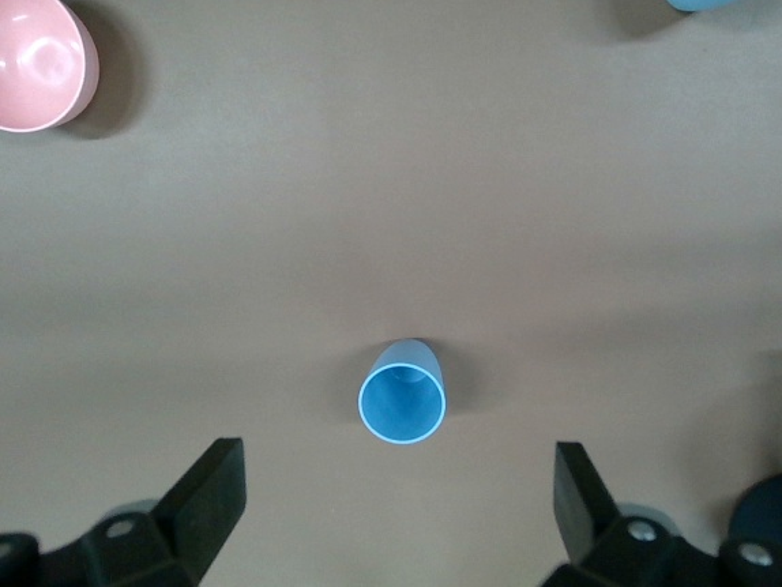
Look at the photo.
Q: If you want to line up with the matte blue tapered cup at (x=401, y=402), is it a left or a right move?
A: left
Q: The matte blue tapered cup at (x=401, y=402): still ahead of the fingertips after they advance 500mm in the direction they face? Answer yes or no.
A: no
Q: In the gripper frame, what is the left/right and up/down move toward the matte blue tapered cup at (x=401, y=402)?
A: left 25mm, down 125mm
